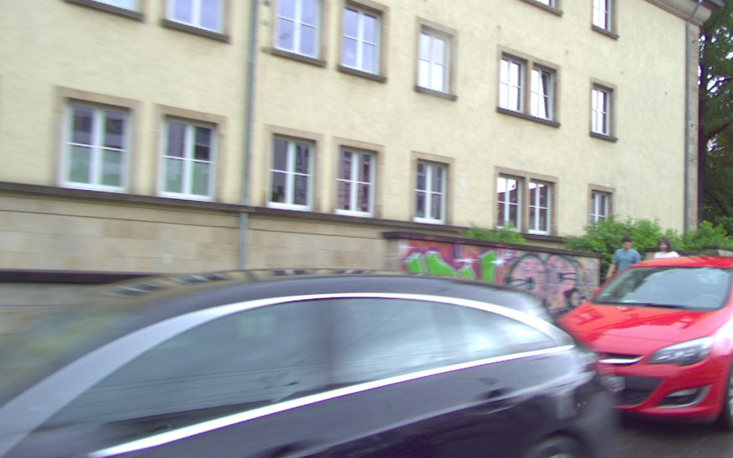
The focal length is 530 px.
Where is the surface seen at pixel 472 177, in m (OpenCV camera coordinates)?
(3.31, -1.54, 16.29)

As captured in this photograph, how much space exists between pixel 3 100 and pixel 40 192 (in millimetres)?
1788

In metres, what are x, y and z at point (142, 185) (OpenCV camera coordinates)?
(-4.82, -0.91, 12.17)

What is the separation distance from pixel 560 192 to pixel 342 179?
26.0 feet

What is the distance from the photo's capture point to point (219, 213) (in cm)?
1275

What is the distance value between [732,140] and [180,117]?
31.1 m

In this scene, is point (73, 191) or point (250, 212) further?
point (250, 212)

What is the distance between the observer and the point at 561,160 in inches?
711

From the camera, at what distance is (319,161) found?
1402 cm

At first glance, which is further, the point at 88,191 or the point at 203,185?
the point at 203,185

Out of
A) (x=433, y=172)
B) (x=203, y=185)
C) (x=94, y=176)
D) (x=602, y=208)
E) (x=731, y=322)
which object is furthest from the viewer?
(x=602, y=208)

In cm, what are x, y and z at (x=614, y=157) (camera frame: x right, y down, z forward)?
(931, -258, 1934)

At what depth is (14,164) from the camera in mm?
11188

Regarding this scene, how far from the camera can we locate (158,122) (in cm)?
1240

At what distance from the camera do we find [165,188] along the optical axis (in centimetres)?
1258

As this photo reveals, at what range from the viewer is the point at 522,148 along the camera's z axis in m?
17.3

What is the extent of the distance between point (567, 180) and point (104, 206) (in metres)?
14.0

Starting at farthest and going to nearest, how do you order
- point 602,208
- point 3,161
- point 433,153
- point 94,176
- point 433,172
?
point 602,208 → point 433,172 → point 433,153 → point 94,176 → point 3,161

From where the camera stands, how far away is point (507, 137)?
17.0 m

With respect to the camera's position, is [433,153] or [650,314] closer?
[650,314]

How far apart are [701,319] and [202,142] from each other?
1409 centimetres

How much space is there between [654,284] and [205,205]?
9.48 metres

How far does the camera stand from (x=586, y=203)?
60.7 ft
